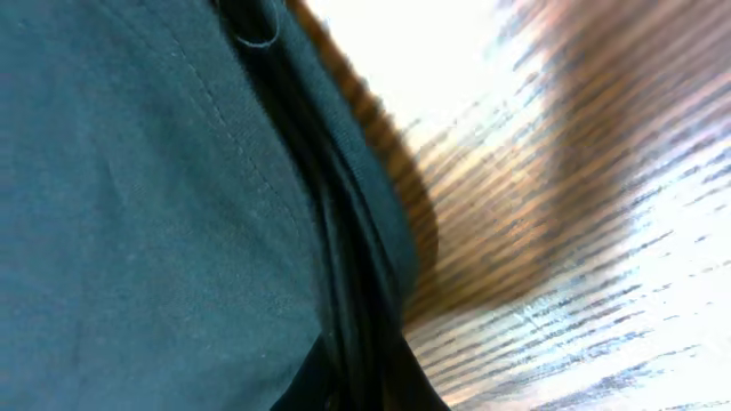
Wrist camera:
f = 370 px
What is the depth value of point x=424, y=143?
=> 0.07 m.
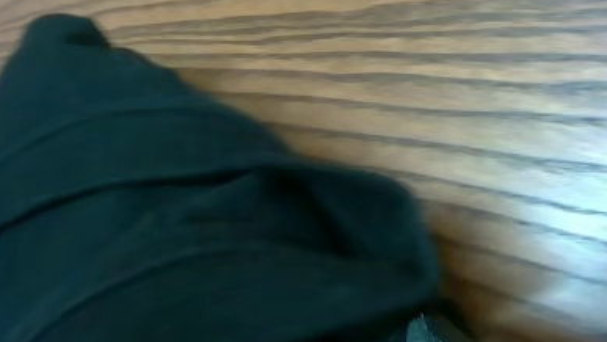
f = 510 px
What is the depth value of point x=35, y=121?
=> 0.14 m.
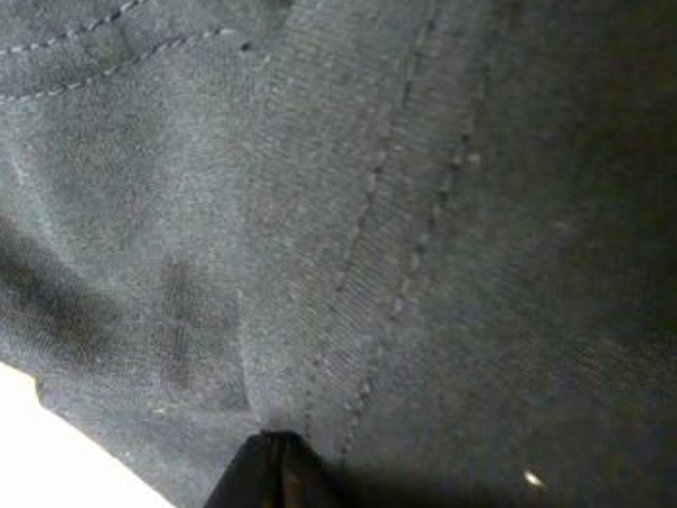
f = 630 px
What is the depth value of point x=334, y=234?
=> 0.07 m.
